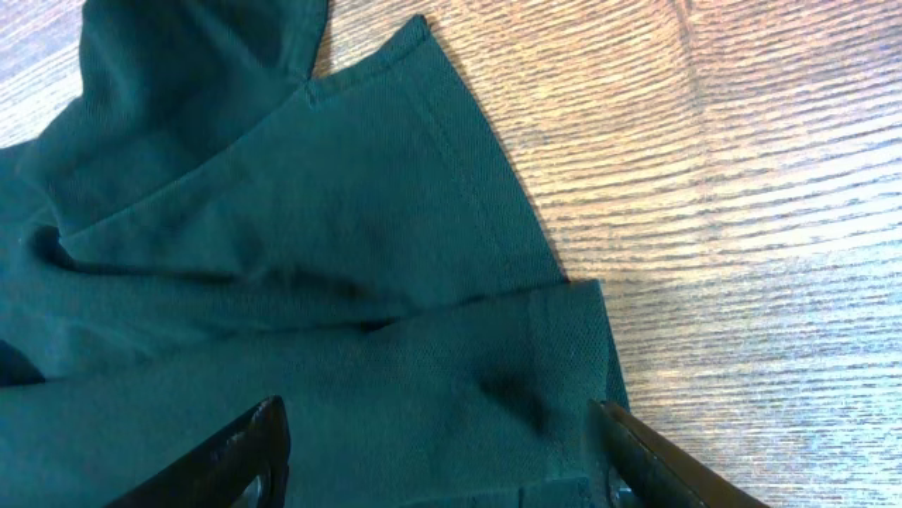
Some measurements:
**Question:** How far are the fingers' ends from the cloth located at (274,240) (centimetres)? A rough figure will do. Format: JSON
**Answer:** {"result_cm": 11}

